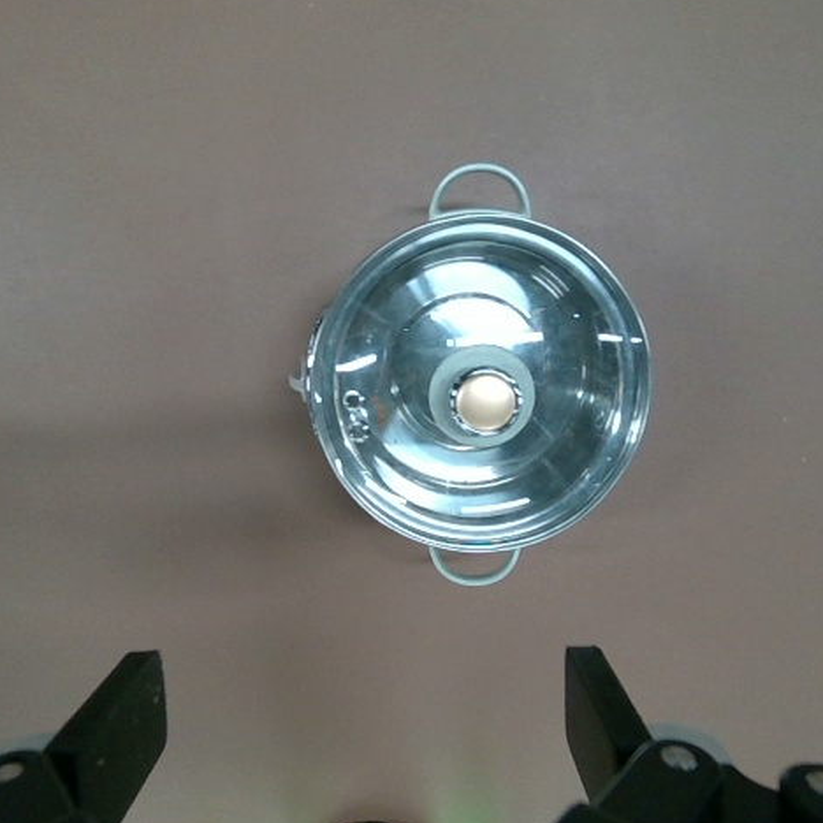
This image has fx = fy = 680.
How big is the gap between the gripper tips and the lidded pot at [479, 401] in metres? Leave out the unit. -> 0.284
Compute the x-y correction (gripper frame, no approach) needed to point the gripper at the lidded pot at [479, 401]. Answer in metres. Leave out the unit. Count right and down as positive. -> (0.057, -0.035)
